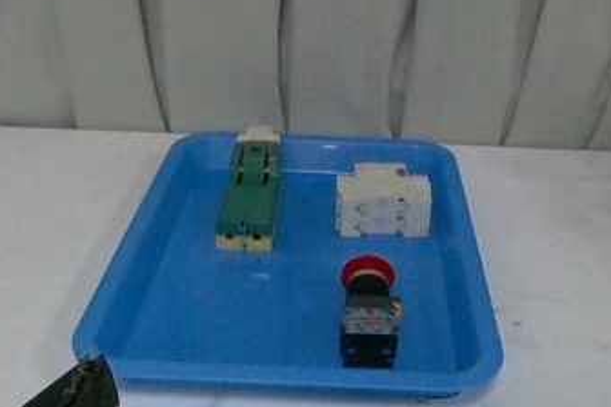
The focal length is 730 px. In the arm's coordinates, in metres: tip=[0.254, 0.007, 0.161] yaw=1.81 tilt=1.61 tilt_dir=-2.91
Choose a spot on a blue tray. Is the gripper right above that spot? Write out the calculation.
Blue tray: at (206, 315)
Where the gripper would land: below the image
Error right in the image ≈ -0.087 m
Error up in the image ≈ 0.340 m
Image right, in the arm's axes = (cos(yaw), sin(yaw)) = (cos(1.81), sin(1.81)) = (-0.237, 0.972)
Image up, in the arm's axes = (-sin(yaw), cos(yaw)) = (-0.972, -0.237)
Move = error right × image right + error up × image up = -0.087 × (-0.237, 0.972) + 0.340 × (-0.972, -0.237) = (-0.310, -0.165) m
Target = tip + move = (0.254, 0.007) + (-0.310, -0.165) = (-0.056, -0.158) m
Distance to move = √((-0.310)² + (-0.165)²) = 0.351 m
Lined up (within 0.02 m)? 0.351 ≥ 0.02, so no
